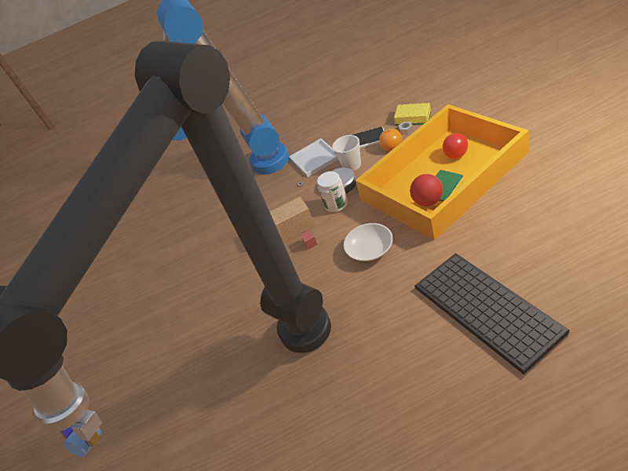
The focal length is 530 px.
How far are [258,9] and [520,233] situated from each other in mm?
1919

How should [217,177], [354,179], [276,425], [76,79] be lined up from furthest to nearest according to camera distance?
[76,79] → [354,179] → [276,425] → [217,177]

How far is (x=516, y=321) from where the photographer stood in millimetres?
1070

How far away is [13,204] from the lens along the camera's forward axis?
1.960 m

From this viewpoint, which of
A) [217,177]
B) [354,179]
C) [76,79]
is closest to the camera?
[217,177]

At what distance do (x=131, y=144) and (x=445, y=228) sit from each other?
83.2 centimetres

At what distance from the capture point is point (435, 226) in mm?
1270

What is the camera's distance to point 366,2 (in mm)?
2324

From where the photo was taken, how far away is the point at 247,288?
1.354 m

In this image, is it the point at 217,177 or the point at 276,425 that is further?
the point at 276,425

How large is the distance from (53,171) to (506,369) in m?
1.790

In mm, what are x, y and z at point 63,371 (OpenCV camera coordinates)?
(-342, 186, 725)

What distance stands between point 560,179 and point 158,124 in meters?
1.022

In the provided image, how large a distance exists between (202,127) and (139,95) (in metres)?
0.100

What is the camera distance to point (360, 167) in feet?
5.126

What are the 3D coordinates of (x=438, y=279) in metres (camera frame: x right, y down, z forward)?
(0.281, 0.100, 1.195)

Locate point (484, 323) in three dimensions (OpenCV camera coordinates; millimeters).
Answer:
(351, 181, 1089)

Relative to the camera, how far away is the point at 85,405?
0.752 m

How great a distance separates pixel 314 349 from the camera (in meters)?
1.169

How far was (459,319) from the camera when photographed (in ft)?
3.645

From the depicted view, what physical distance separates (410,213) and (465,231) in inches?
5.56

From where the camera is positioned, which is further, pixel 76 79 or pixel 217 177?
pixel 76 79
